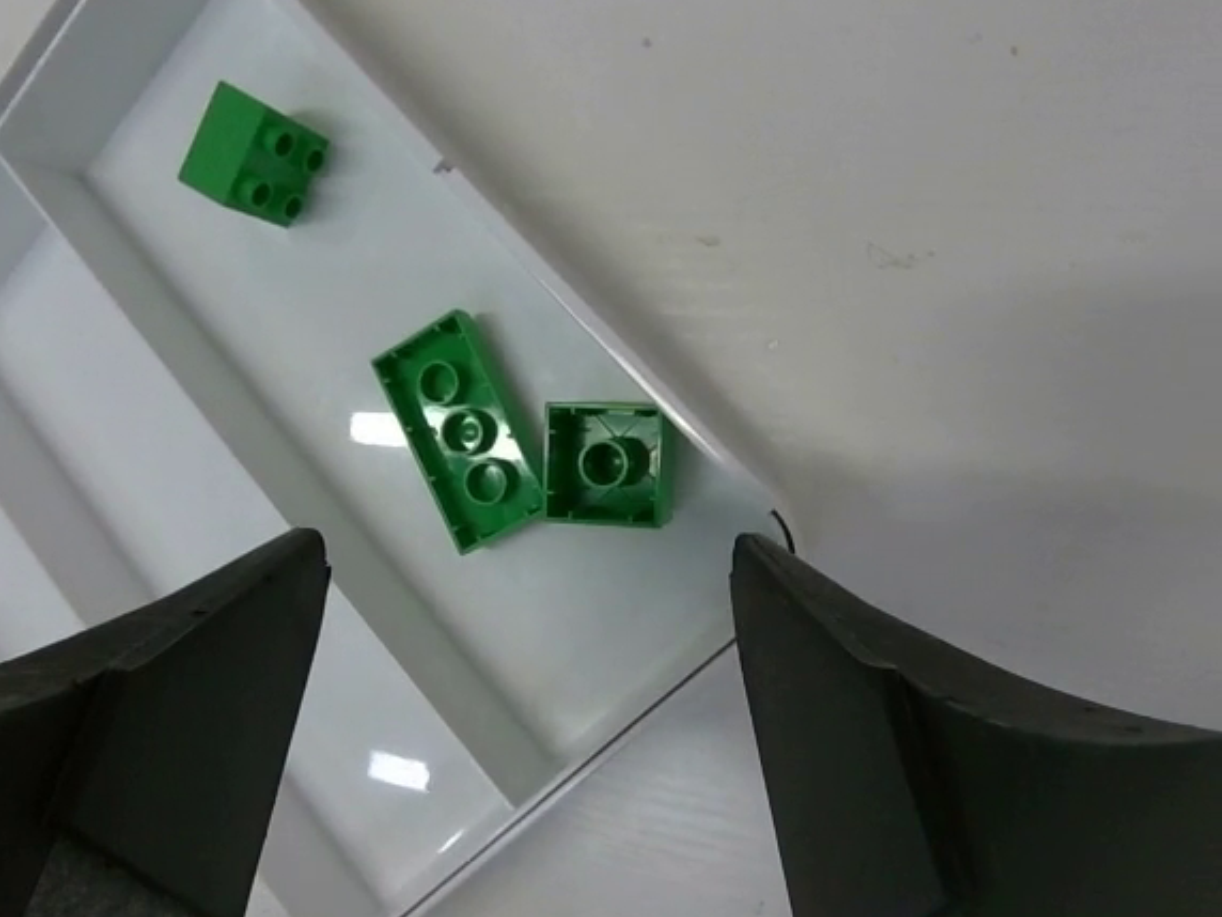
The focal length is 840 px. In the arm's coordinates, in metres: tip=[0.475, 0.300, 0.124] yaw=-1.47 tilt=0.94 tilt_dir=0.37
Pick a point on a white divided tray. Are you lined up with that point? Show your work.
White divided tray: pixel (118, 385)
Where the gripper would land if it went straight down: (632, 524)
Offset right in the picture ≈ -0.188 m
Offset up in the picture ≈ 0.042 m
Picture right, in the arm's axes = (cos(yaw), sin(yaw)) = (cos(-1.47), sin(-1.47)) = (0.101, -0.995)
Picture up, in the arm's axes = (-sin(yaw), cos(yaw)) = (0.995, 0.101)
Move = offset right × picture right + offset up × picture up = -0.188 × (0.101, -0.995) + 0.042 × (0.995, 0.101) = (0.023, 0.191) m
Goal = tip + move = (0.475, 0.300) + (0.023, 0.191) = (0.498, 0.491) m
Distance to move = √(0.023² + 0.191²) = 0.192 m
Lined up (within 0.02 m)? 0.192 ≥ 0.02, so no
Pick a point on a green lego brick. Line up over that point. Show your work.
Green lego brick: pixel (441, 381)
Where the gripper would land if it went straight down: (632, 524)
Offset right in the picture ≈ -0.060 m
Offset up in the picture ≈ 0.040 m
Picture right, in the arm's axes = (cos(yaw), sin(yaw)) = (cos(-1.47), sin(-1.47)) = (0.101, -0.995)
Picture up, in the arm's axes = (-sin(yaw), cos(yaw)) = (0.995, 0.101)
Move = offset right × picture right + offset up × picture up = -0.060 × (0.101, -0.995) + 0.040 × (0.995, 0.101) = (0.034, 0.064) m
Goal = tip + move = (0.475, 0.300) + (0.034, 0.064) = (0.509, 0.364) m
Distance to move = √(0.034² + 0.064²) = 0.072 m
Already lined up (within 0.02 m)? 0.072 ≥ 0.02, so no
